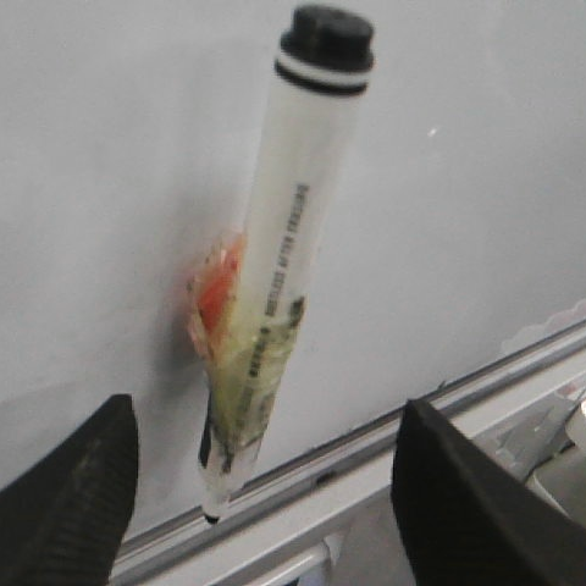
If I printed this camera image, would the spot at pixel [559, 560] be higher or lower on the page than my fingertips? Lower.
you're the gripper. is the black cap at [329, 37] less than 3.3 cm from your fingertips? No.
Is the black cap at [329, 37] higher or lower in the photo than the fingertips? Higher.
